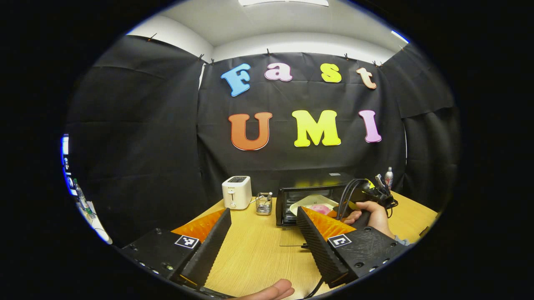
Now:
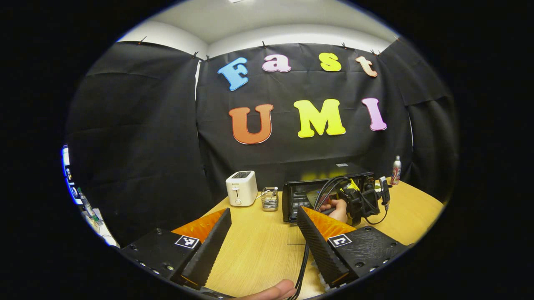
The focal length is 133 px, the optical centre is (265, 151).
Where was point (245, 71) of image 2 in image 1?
[247, 78]
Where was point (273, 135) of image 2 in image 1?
[269, 143]
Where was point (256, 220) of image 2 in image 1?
[249, 223]
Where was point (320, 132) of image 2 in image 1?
[316, 142]
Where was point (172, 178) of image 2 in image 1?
[169, 178]
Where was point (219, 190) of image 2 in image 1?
[214, 193]
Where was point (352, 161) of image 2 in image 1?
[345, 171]
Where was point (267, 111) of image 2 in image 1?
[266, 119]
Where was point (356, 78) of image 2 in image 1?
[355, 89]
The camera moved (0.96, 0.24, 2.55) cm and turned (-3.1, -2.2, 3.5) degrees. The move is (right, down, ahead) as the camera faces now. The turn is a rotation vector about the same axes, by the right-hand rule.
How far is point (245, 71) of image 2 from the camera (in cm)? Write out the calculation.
In image 1: (247, 78)
Lens distortion: too large to triangulate
Depth ≈ 82.9 cm
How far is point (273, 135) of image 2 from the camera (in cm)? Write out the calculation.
In image 1: (269, 143)
Lens distortion: small
With the camera's turn undone = (269, 143) rotated by (3.1, 2.2, -3.5) degrees = (273, 135)
Shift in x = 273 - 273 = 0 px, too small to triangulate
Depth ≈ 81.2 cm
